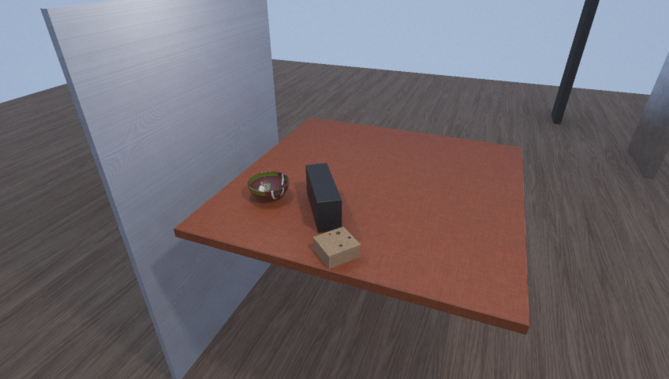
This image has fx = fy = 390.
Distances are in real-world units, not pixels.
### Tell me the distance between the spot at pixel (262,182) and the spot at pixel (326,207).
30.0 cm.

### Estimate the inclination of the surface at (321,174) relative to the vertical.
90°.

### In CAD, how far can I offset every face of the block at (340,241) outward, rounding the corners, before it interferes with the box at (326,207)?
3.5 cm.

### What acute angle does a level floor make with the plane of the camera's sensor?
59°.

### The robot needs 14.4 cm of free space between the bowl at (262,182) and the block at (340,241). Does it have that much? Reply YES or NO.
YES.

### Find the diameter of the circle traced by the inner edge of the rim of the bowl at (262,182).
11.6 cm.

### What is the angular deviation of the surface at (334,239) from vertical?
90°.

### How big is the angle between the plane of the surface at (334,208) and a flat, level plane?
90°.

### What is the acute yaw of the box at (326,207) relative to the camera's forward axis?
12°.

